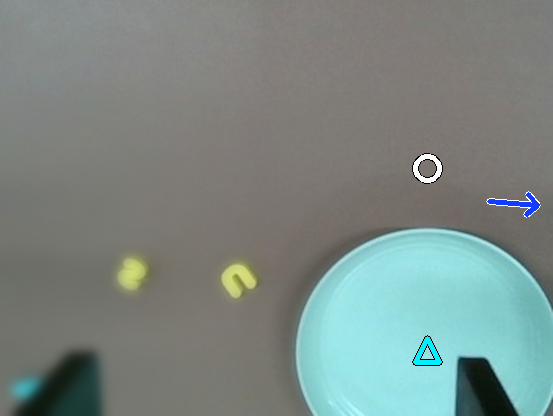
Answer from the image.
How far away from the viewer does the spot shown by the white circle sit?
It's roughly 45.6 cm from the lens.

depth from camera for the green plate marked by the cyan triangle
That's 48.1 cm.

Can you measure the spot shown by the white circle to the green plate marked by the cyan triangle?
Somewhere around 14.4 cm.

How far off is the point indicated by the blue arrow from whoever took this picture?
That's 44.9 cm.

